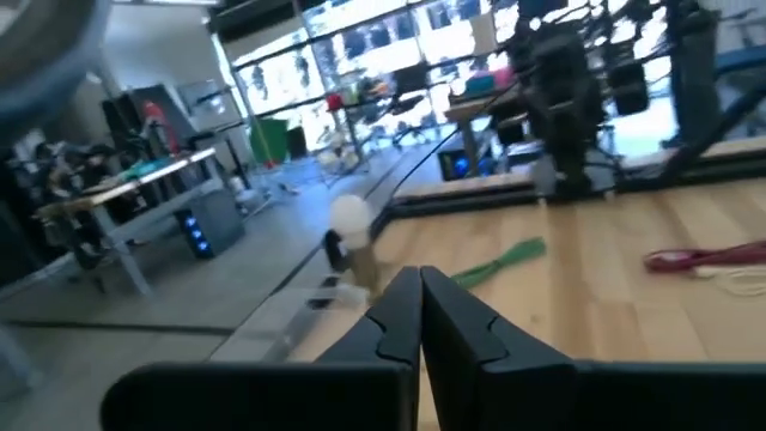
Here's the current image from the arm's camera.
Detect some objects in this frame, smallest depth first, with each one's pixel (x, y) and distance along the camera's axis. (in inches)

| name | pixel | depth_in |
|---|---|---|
| dark red cable bundle | [689, 259] | 17.2 |
| wooden desk | [591, 295] | 17.7 |
| white round bulb | [351, 216] | 21.0 |
| green cable bundle | [534, 248] | 22.3 |
| wooden desk | [117, 237] | 121.3 |
| black computer tower | [212, 223] | 140.4 |
| dark red cable bundle | [151, 110] | 151.6 |
| black office chair | [413, 78] | 160.1 |
| green bin | [272, 149] | 198.6 |

